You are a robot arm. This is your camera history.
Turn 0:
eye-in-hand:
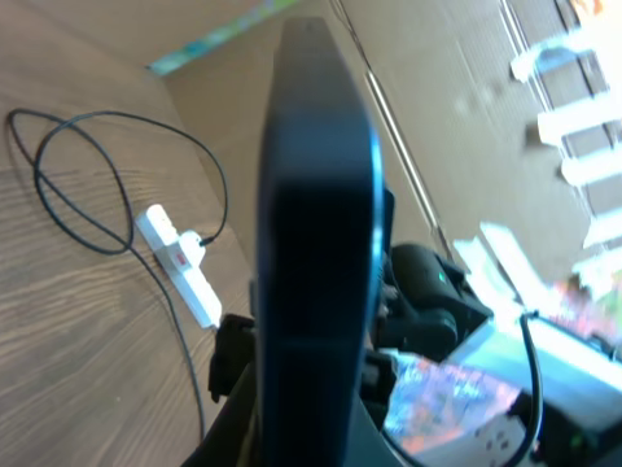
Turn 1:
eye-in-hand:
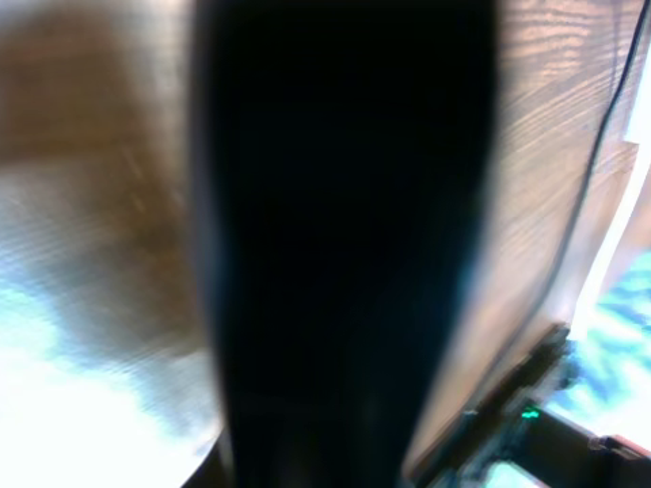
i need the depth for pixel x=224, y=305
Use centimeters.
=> Pixel x=224, y=305 is at a depth of 16.2 cm.
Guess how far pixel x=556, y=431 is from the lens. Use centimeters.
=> The camera sees pixel x=556, y=431 at a depth of 39.9 cm.
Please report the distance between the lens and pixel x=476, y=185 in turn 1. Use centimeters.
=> The distance between the lens and pixel x=476, y=185 in turn 1 is 27.4 cm.
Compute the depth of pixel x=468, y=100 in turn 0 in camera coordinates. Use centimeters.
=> The camera sees pixel x=468, y=100 in turn 0 at a depth of 94.7 cm.
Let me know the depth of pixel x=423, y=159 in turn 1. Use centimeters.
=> The range from the camera to pixel x=423, y=159 in turn 1 is 22.7 cm.
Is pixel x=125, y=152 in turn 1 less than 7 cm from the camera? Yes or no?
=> No.
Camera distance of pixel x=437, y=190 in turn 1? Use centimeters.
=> The z-distance from the camera to pixel x=437, y=190 in turn 1 is 24.8 cm.
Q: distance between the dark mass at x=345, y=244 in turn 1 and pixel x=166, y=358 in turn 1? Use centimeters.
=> The Euclidean distance from the dark mass at x=345, y=244 in turn 1 to pixel x=166, y=358 in turn 1 measures 9.3 cm.
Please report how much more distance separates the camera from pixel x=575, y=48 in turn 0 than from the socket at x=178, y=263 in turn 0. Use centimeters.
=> The range offset of pixel x=575, y=48 in turn 0 beyond the socket at x=178, y=263 in turn 0 is 31.4 cm.
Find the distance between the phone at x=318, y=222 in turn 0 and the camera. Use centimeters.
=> The distance between the lens and the phone at x=318, y=222 in turn 0 is 4.2 cm.
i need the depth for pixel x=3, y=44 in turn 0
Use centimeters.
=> The depth of pixel x=3, y=44 in turn 0 is 47.2 cm.
